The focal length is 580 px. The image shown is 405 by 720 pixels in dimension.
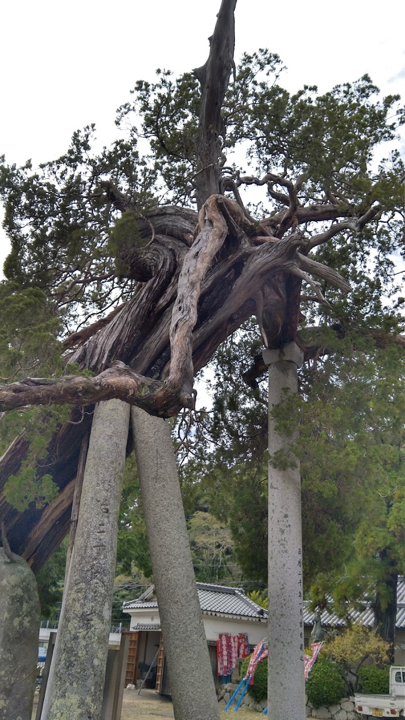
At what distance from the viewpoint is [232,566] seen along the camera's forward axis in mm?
21484

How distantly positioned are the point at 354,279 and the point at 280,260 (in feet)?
5.38

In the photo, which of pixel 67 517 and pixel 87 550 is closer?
pixel 87 550

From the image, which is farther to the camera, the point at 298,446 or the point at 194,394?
the point at 298,446

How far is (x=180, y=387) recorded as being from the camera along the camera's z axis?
375 cm

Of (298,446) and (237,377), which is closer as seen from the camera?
(298,446)

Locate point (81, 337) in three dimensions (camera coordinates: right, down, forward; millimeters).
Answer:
(-1528, -284, 7281)

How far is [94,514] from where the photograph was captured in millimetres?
4863

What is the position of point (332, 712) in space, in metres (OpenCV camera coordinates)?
(2.41, 6.53, 10.70)

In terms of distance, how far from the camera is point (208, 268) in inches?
212

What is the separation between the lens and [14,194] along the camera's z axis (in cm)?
629

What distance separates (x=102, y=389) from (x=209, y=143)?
451 cm

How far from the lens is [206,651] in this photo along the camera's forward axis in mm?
5051

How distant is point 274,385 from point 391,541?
11.2 feet

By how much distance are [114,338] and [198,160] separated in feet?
8.19

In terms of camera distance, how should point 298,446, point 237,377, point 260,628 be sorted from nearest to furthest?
point 298,446 → point 237,377 → point 260,628

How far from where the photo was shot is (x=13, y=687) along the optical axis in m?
4.95

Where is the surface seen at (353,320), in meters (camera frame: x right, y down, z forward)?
(1.71, -0.45, 6.57)

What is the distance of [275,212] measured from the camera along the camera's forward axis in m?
7.82

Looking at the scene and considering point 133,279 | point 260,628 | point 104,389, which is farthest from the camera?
point 260,628

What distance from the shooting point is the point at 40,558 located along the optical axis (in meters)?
6.20

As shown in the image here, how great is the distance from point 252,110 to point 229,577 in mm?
18049

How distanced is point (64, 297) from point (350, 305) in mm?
3257
